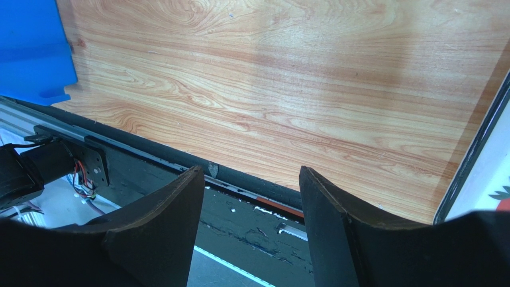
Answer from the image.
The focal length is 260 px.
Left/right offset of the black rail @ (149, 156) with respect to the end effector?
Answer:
That's 15.4 cm to the left.
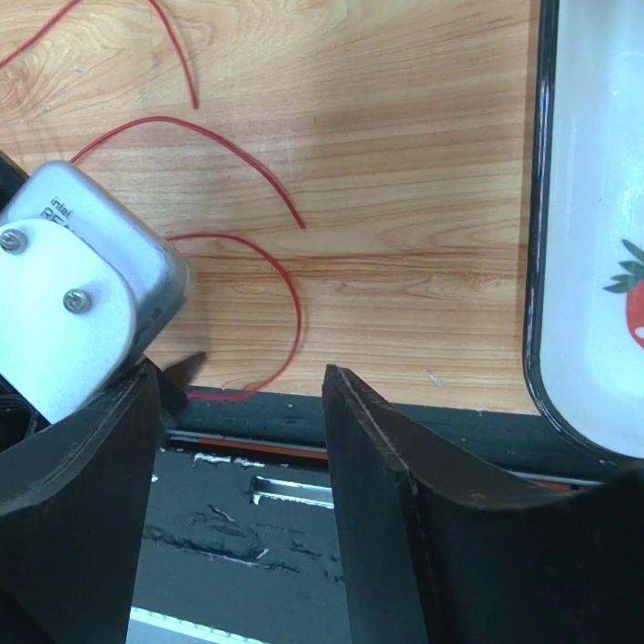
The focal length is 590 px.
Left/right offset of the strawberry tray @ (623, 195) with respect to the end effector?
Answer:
That's 13.5 cm to the right.
